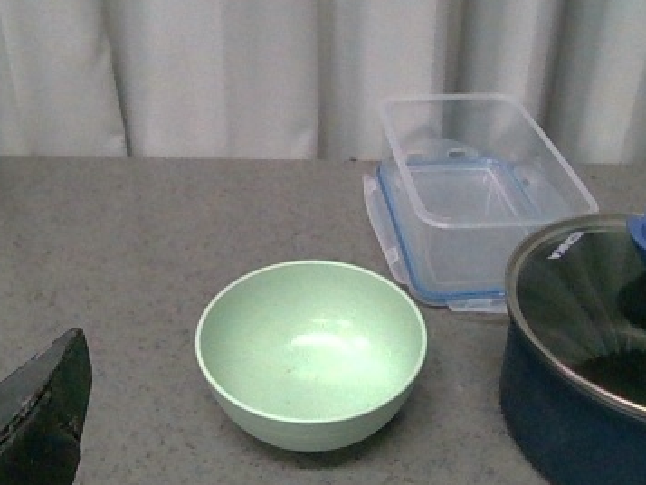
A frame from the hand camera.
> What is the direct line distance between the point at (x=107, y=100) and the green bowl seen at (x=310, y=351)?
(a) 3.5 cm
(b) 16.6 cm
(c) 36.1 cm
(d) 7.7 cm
(c)
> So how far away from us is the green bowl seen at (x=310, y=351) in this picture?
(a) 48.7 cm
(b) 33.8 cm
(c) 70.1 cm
(a)
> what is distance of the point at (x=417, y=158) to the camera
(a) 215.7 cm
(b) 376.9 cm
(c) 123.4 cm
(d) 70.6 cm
(d)
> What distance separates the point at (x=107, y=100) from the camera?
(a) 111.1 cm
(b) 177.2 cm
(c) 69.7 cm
(c)
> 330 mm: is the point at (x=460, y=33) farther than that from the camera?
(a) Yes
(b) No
(a)
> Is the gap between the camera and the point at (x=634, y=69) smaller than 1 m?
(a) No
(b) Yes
(b)
